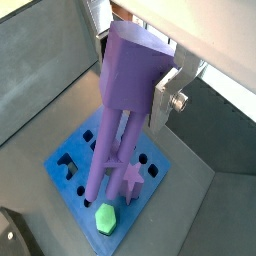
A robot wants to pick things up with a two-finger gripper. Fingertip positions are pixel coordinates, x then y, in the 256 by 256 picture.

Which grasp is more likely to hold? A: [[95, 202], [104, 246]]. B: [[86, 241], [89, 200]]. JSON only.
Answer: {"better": "A", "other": "misses"}

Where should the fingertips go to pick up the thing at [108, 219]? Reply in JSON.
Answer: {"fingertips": [[94, 200], [119, 241]]}

